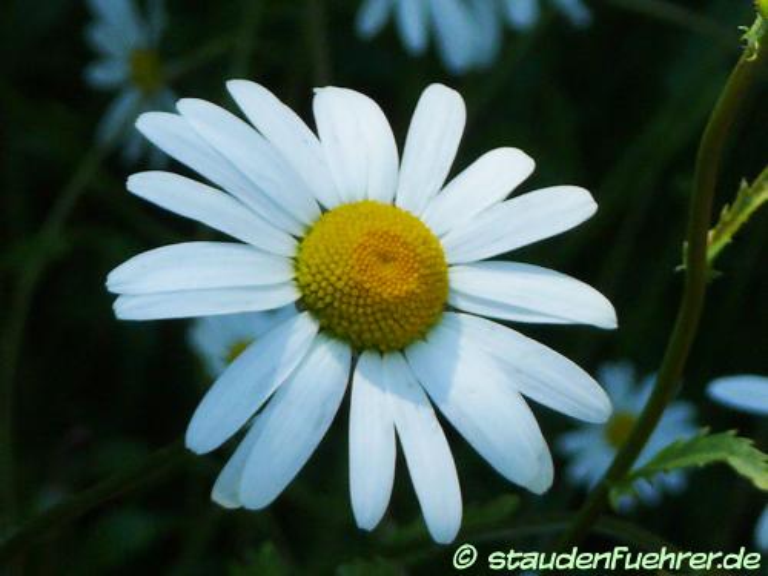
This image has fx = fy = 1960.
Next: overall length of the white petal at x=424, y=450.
approximately 18 mm

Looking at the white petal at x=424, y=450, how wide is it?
approximately 4 mm

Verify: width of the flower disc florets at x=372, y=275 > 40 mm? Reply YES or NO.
NO

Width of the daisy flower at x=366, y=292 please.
approximately 52 mm

